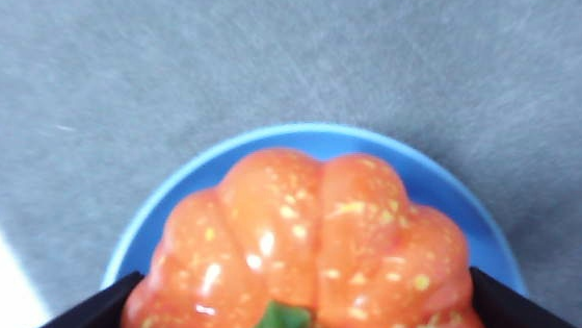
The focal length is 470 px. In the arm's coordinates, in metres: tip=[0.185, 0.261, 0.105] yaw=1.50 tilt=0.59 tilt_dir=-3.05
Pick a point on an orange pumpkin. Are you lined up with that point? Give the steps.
Orange pumpkin: pixel (320, 249)
Where the gripper would land: (308, 285)
Gap right in the image ≈ 0.005 m
Gap up in the image ≈ 0.007 m
Image right, in the arm's axes = (cos(yaw), sin(yaw)) = (cos(1.50), sin(1.50)) = (0.071, 0.997)
Image up, in the arm's axes = (-sin(yaw), cos(yaw)) = (-0.997, 0.071)
Move = gap right * image right + gap up * image up = 0.005 * (0.071, 0.997) + 0.007 * (-0.997, 0.071) = (-0.007, 0.005) m
Goal = tip + move = (0.185, 0.261) + (-0.007, 0.005) = (0.178, 0.266) m
Distance to move = sqrt((-0.007)^2 + 0.005^2) = 0.009 m
Lined up (within 0.02 m)? 0.009 < 0.02, so yes
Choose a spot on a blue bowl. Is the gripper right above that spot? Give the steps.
Blue bowl: pixel (431, 184)
Where the gripper would land: (308, 285)
Gap right in the image ≈ 0.038 m
Gap up in the image ≈ 0.032 m
Image right, in the arm's axes = (cos(yaw), sin(yaw)) = (cos(1.50), sin(1.50)) = (0.071, 0.997)
Image up, in the arm's axes = (-sin(yaw), cos(yaw)) = (-0.997, 0.071)
Move = gap right * image right + gap up * image up = 0.038 * (0.071, 0.997) + 0.032 * (-0.997, 0.071) = (-0.029, 0.040) m
Goal = tip + move = (0.185, 0.261) + (-0.029, 0.040) = (0.156, 0.301) m
Distance to move = sqrt((-0.029)^2 + 0.040^2) = 0.049 m
Lined up (within 0.02 m)? 0.049 >= 0.02, so no
